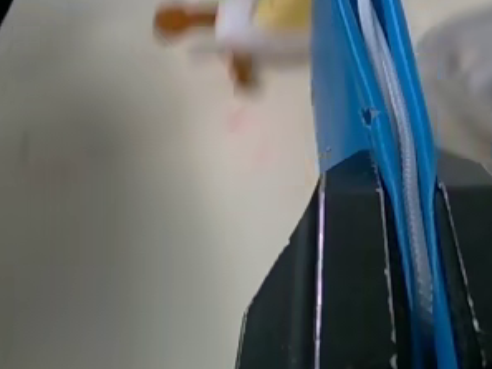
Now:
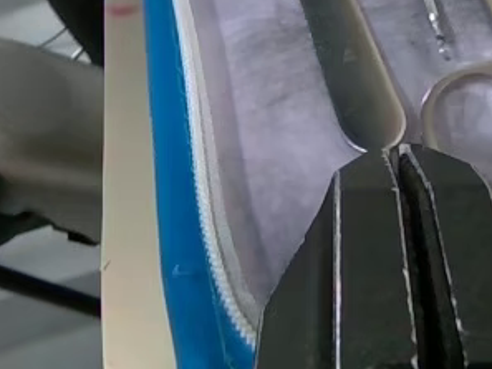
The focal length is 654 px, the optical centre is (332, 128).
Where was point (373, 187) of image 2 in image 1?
on the gripper
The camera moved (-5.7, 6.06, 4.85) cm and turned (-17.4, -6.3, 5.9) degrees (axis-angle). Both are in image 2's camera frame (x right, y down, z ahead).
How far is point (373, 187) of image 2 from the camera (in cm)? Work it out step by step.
Same point in image 1: it moves with the camera, so can't triangulate
Estimated depth ≈ 8.1 cm
